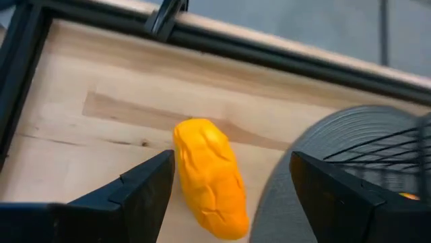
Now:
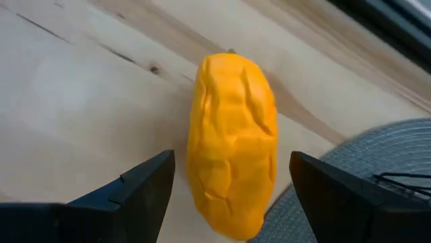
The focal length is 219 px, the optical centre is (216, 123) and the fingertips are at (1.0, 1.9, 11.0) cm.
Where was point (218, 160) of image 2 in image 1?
[202, 186]
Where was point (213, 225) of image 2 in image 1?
[215, 233]
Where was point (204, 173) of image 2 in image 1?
[197, 198]
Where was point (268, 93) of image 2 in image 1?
[220, 135]
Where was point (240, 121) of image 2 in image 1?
[207, 159]
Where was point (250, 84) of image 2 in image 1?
[207, 135]
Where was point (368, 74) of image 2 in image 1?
[287, 97]
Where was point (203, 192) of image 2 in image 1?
[200, 211]
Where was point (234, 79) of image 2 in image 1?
[195, 135]
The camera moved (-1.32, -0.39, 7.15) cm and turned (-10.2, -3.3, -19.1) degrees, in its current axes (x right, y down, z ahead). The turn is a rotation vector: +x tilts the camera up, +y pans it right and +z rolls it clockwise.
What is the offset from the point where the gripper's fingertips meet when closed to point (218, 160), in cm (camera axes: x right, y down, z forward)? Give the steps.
Same point in image 1: (202, 186)
Lens distortion: small
Without the rotation = (202, 186) rotated by (10.2, 3.3, 19.1) degrees = (202, 140)
Shift in y = 140 - 160 = -20 px
Pixels from centre = 140 - 123 = 17 px
Depth = (focal length * move down - pixels from centre * move ahead) / shift = (219 * (-0.39) - 17 * 7.15) / (-20) = (-85.41 - 121.55) / (-20) = -206.96 / (-20) = 10.3 cm
Right of the camera = (x - centre x) * depth / focal length = (218 - 216) * 10.3 / 219 = 0.1 cm
Down from the camera = (y - centre y) * depth / focal length = (160 - 123) * 10.3 / 219 = 1.7 cm
From the fingertips = (right, down, depth) - fingertips = (0.1, 1.7, 10.3) - (1.0, 1.9, 11.0) = (-0.9, -0.2, -0.7) cm
Would closing now pinch that exact spot? yes
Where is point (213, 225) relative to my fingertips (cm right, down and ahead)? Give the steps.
Same point in image 1: (215, 233)
Lens distortion: small
Without the rotation = (215, 233) rotated by (10.2, 3.3, 19.1) degrees = (200, 184)
Shift in y = 184 - 225 = -41 px
Pixels from centre = 184 - 123 = 61 px
Depth = (focal length * move down - pixels from centre * move ahead) / shift = (219 * (-0.39) - 61 * 7.15) / (-41) = (-85.41 - 436.15) / (-41) = -521.56 / (-41) = 12.7 cm
Right of the camera = (x - centre x) * depth / focal length = (213 - 216) * 12.7 / 219 = -0.2 cm
Down from the camera = (y - centre y) * depth / focal length = (225 - 123) * 12.7 / 219 = 5.9 cm
From the fingertips = (right, down, depth) - fingertips = (-0.2, 5.9, 12.7) - (1.0, 1.9, 11.0) = (-1.2, 4.0, 1.7) cm
Would closing now pinch that exact spot? no
